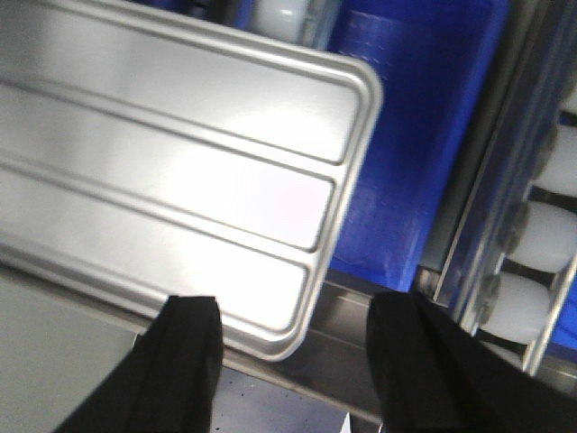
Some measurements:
Q: Please tell me the depth of the surface at (151, 186) as seen from the camera. Round it. Don't use digits.
A: twenty centimetres
Q: How far off is the surface at (102, 47) from whoever took this picture? Round it. Don't use digits.
A: twenty centimetres
Q: Estimate depth: the surface at (531, 138). Round it. Don't use digits.
A: twenty-two centimetres
Q: Is the surface at (545, 120) or the surface at (182, 357) the nearer one?
A: the surface at (182, 357)
Q: What depth does the camera see the surface at (459, 355) at? Round it. Don't use digits.
A: eight centimetres
